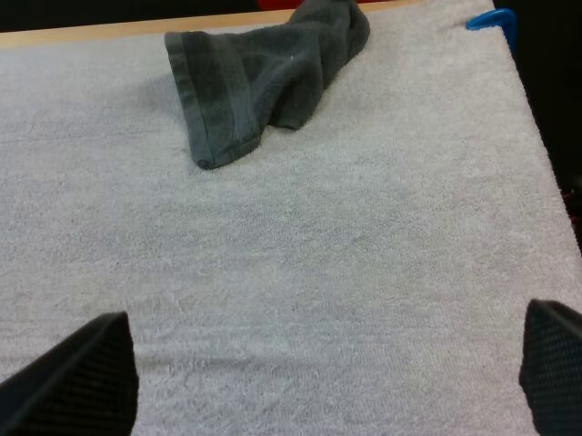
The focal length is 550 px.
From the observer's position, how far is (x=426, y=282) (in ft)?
1.268

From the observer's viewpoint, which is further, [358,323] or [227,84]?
[227,84]

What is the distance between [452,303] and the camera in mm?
372

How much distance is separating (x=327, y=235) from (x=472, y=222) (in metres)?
0.109

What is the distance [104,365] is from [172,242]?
35.7 centimetres

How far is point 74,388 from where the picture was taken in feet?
0.267

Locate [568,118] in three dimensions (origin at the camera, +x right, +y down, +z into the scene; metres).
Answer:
(0.465, -0.186, 0.958)

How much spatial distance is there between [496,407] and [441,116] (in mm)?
277

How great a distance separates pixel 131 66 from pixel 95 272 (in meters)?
0.298

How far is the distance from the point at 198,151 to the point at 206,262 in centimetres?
12.9

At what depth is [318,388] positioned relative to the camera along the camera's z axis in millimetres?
342

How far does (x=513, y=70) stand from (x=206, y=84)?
299 mm

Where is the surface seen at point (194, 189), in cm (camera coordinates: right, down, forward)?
(-9.0, -3.2, 48.1)

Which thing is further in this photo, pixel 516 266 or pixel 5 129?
pixel 5 129

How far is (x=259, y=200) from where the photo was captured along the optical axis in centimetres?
46.2

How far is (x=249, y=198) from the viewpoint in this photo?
0.465 metres

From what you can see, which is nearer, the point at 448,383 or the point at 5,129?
the point at 448,383

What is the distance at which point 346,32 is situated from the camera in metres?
0.580

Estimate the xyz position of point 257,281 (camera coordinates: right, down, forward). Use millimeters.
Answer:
(-29, 40, 404)

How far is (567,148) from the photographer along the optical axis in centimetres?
100.4

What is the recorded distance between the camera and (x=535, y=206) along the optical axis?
422 millimetres
